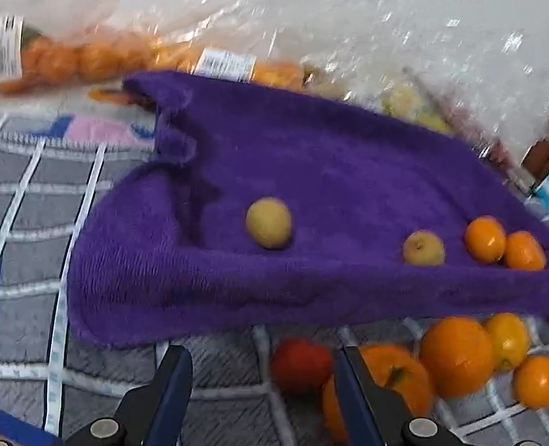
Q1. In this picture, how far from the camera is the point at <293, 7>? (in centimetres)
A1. 35.7 cm

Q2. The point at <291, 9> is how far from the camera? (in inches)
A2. 14.0 in

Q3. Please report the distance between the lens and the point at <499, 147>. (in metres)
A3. 0.429 m

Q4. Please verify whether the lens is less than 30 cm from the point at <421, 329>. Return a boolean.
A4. True

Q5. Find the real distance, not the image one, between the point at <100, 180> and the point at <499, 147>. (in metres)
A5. 0.462 m

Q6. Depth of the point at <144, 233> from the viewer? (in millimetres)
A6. 133 mm

